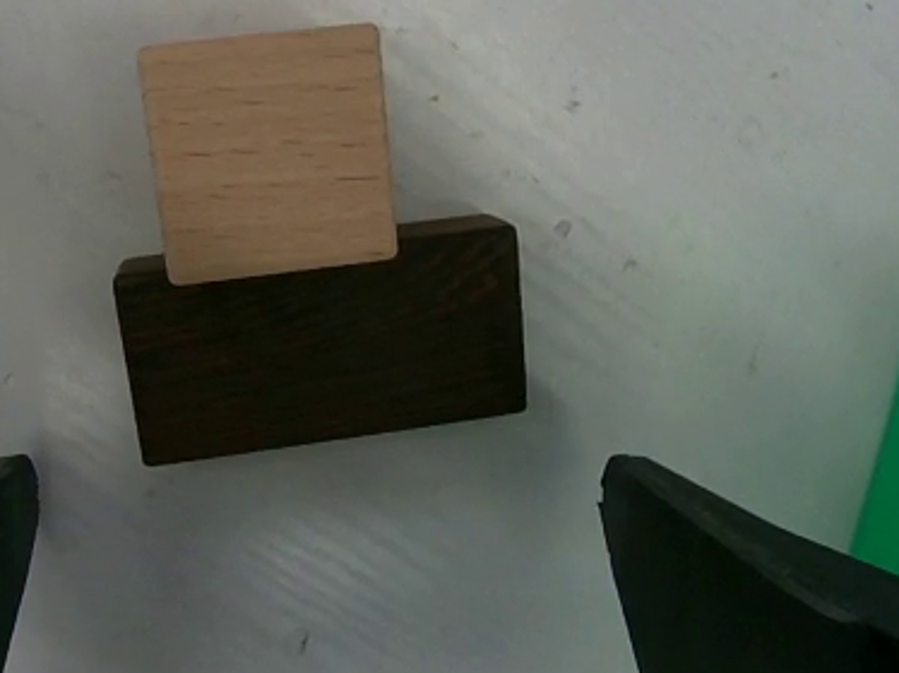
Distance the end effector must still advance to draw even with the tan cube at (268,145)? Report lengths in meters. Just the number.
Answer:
0.011
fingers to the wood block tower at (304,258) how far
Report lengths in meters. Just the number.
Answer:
0.040
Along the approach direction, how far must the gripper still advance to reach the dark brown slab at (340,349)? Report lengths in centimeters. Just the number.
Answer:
0.7
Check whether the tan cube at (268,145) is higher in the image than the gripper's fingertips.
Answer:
yes
